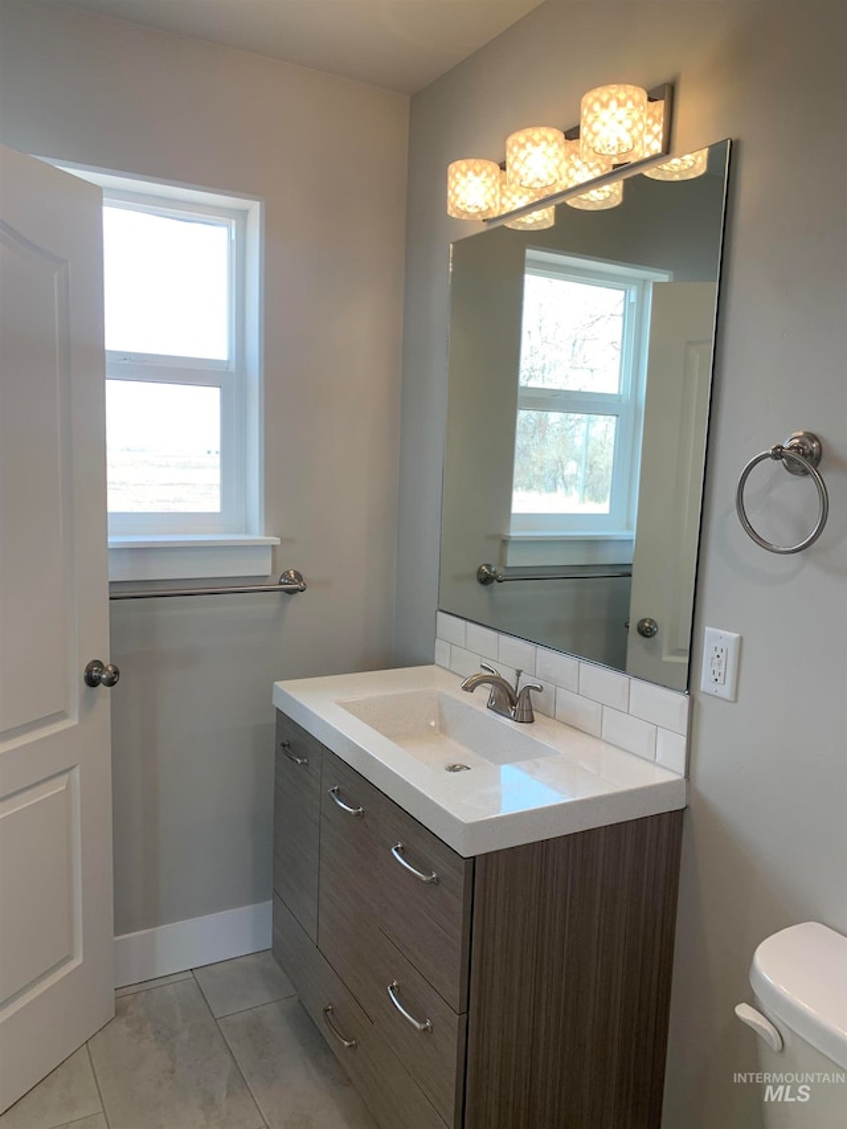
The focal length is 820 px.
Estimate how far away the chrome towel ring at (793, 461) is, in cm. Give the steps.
Edges: (794, 433), (793, 555)
True size ~ 19.4 cm
Size in the image = sqrt((794 - 793)**2 + (555 - 433)**2) = 122 px
Depth = focal length * true size / size in the image = 820 * 19.4 / 122 = 130.4 cm
